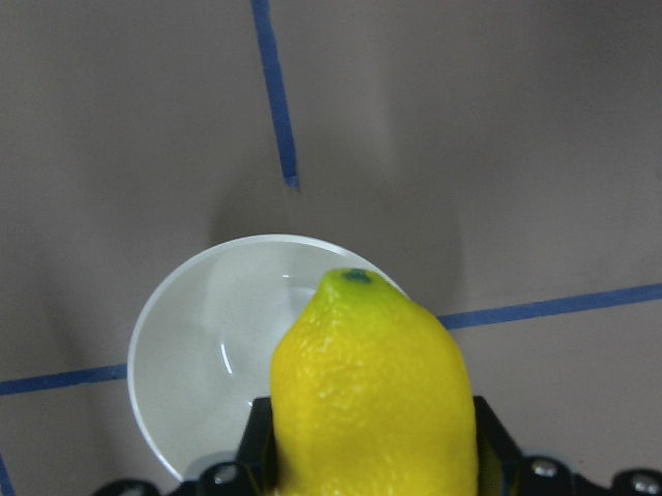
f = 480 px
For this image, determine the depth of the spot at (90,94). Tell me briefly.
Approximately 10.9 inches.

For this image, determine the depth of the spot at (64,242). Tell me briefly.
Approximately 11.7 inches.

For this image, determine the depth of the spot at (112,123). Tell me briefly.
Approximately 11.1 inches.

